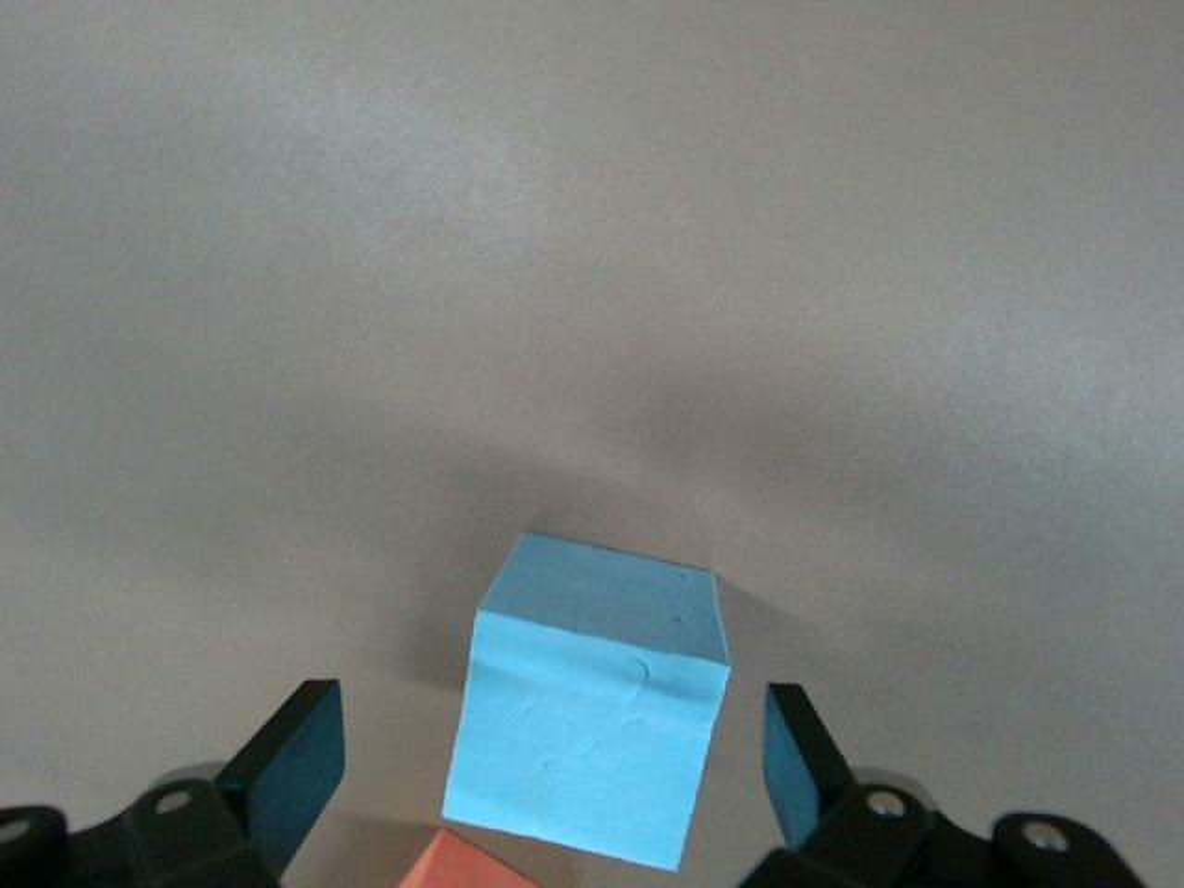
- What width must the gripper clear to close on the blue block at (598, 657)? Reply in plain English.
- I'd put it at 2.4 inches.
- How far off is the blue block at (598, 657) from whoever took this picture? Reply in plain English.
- Maybe 6.7 inches.
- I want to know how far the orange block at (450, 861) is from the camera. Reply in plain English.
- Roughly 9.5 inches from the viewpoint.
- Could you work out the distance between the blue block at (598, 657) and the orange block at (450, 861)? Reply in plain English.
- They're about 5.0 inches apart.
